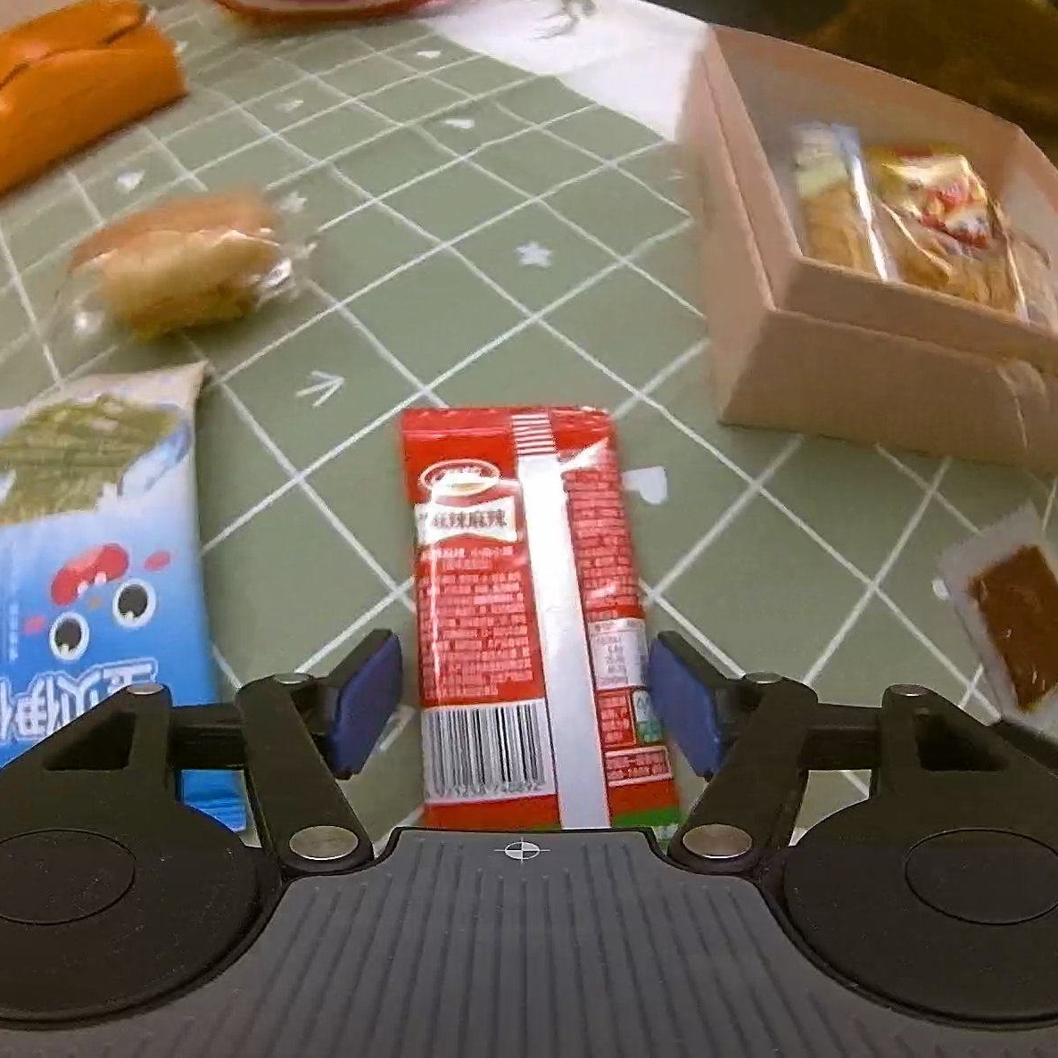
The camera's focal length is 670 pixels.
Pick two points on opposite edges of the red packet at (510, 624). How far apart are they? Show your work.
Real size: about 5.7 cm
Opposite edges: (419, 630), (642, 616)
Size in the image = sqrt((642 - 419)^2 + (630 - 616)^2) = 223 px
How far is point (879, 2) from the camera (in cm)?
49.8
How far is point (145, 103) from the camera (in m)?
0.312
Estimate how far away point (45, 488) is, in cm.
16.7
